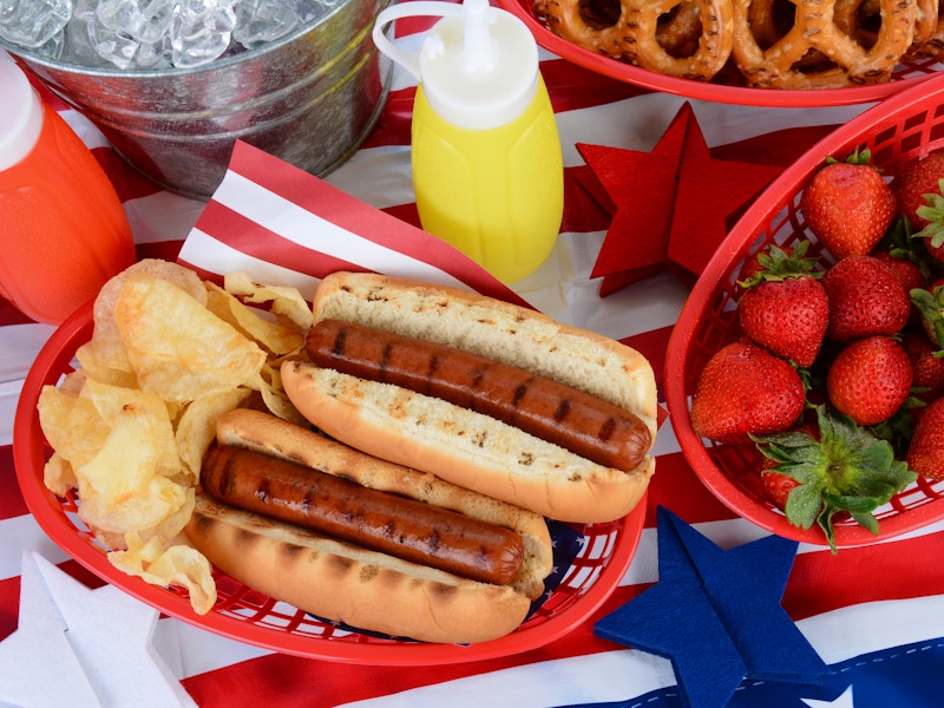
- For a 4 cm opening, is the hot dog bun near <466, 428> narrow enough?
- No
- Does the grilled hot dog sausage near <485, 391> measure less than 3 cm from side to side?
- Yes
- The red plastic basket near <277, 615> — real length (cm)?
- 22 cm
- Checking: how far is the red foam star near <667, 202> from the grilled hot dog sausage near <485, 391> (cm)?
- 14 cm
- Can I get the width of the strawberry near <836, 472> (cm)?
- 5 cm
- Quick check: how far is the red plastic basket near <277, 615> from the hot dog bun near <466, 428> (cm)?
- 11 cm
